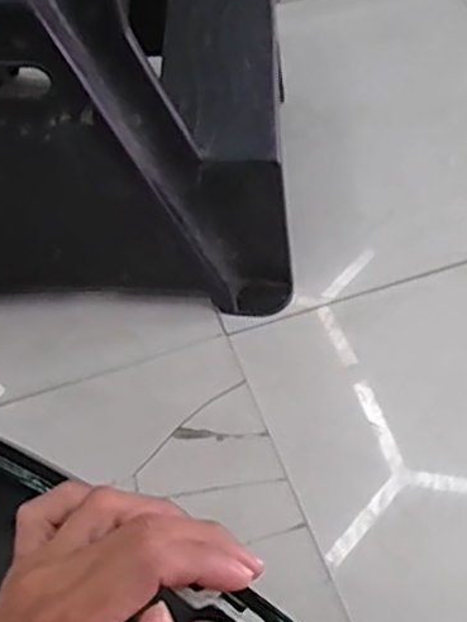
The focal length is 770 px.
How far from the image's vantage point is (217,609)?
0.937 feet

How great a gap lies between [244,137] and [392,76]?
1.464ft

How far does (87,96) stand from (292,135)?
0.41 metres

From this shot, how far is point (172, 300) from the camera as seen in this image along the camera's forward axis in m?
0.92

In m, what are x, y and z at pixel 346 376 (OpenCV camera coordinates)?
(0.130, 0.075, 0.888)

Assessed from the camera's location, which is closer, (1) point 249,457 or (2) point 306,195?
(1) point 249,457

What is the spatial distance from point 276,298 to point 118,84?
0.33 metres

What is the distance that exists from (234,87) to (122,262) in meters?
0.23

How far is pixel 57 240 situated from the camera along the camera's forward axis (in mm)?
849

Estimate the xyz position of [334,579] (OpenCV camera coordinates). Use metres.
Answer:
(0.099, 0.263, 0.752)

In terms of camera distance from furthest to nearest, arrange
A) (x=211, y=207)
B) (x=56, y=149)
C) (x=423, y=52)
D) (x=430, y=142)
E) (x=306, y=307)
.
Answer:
(x=423, y=52) > (x=430, y=142) > (x=306, y=307) > (x=211, y=207) > (x=56, y=149)

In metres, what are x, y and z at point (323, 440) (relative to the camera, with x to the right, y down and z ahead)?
(0.098, 0.142, 0.841)

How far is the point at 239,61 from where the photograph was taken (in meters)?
0.89

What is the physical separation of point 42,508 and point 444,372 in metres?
0.67

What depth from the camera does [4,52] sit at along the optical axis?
0.66 m

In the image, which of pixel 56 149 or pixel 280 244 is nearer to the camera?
pixel 56 149

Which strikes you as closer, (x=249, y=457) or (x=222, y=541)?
(x=222, y=541)

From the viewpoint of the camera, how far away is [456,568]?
757 mm

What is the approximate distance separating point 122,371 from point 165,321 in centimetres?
7.8

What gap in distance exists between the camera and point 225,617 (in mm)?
285

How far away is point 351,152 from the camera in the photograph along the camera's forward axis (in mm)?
1056

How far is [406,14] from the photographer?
1.26 meters

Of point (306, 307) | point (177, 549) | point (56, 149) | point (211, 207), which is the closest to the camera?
point (177, 549)
